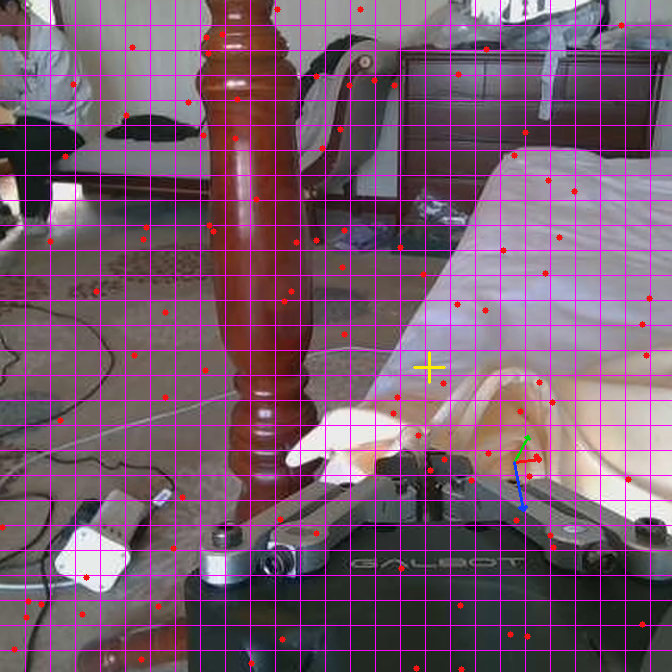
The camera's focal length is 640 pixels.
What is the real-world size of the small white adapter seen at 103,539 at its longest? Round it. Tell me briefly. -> I make the small white adapter seen at 103,539 about 17 cm.
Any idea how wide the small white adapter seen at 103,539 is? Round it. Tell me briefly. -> 10 cm, roughly.
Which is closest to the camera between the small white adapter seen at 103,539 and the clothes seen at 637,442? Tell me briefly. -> the clothes
